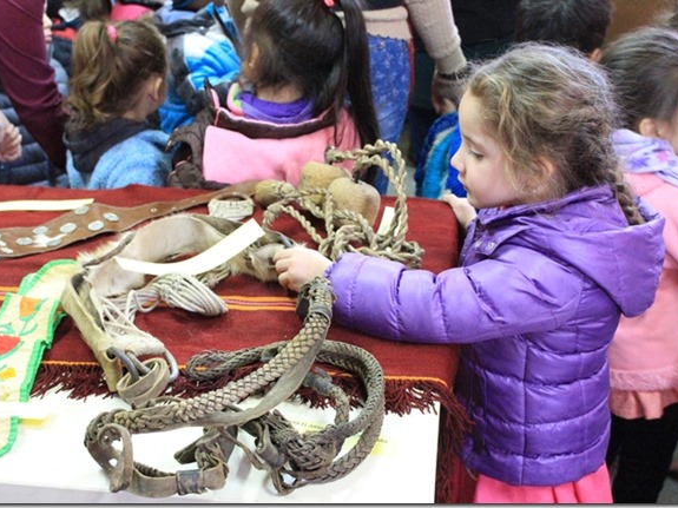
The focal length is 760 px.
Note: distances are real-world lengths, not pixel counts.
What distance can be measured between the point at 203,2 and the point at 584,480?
72.6 inches

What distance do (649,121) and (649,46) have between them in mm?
137

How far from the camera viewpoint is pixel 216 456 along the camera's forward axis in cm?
76

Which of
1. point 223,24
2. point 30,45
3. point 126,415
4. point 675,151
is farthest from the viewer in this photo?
point 223,24

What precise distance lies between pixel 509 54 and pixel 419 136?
1.56 m

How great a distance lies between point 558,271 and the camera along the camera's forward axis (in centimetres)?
94

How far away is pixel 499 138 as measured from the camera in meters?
0.97

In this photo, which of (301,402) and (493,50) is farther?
(493,50)

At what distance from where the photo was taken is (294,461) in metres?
0.76

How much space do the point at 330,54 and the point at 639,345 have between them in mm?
808

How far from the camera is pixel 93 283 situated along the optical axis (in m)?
1.03

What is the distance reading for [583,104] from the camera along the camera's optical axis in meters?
0.96

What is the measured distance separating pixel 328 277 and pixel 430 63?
4.95 feet

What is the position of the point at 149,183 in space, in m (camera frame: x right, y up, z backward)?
(-0.41, 0.15, -1.64)

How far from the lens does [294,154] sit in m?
1.50

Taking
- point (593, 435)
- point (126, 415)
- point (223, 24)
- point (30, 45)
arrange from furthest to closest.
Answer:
point (223, 24), point (30, 45), point (593, 435), point (126, 415)

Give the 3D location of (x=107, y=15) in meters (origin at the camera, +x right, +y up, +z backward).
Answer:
(-0.71, 0.73, -2.33)

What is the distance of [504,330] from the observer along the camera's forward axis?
945mm

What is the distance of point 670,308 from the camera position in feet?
4.44

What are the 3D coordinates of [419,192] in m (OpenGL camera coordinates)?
(0.21, 0.16, -2.01)

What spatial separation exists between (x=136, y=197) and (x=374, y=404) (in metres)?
0.80

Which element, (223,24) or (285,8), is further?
(223,24)
